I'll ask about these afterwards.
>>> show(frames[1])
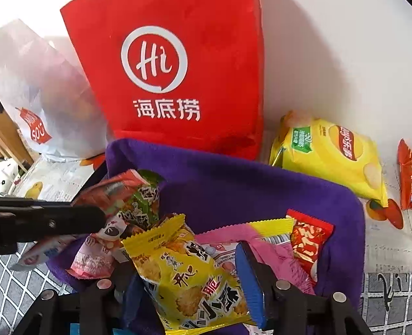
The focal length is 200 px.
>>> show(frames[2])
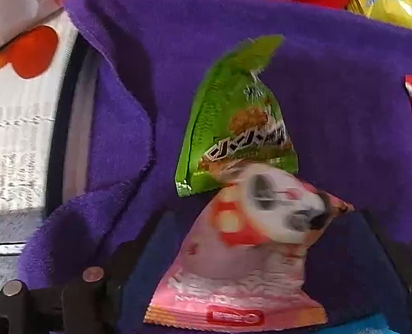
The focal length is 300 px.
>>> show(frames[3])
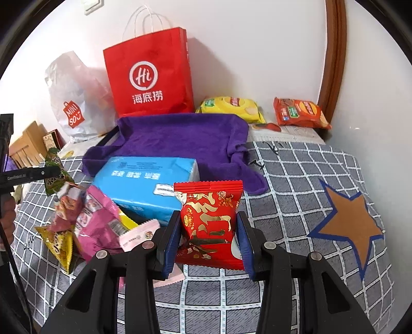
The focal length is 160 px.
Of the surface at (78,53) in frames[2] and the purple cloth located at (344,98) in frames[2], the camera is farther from the purple cloth located at (344,98) in frames[2].
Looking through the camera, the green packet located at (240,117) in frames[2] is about 0.142 metres away.
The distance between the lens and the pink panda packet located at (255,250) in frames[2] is 0.123 metres.
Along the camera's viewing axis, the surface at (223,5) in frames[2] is 0.186 metres out.
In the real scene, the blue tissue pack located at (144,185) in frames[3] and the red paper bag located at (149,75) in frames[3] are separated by 0.317 metres, point to point.
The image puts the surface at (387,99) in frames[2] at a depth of 0.208 metres.
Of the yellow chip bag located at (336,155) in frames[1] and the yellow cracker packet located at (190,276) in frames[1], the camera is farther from the yellow chip bag.
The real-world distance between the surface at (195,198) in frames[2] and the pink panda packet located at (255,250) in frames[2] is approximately 0.055 metres.
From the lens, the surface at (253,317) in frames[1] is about 0.067 metres away.
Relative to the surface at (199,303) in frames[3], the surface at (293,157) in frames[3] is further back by 0.169 metres.
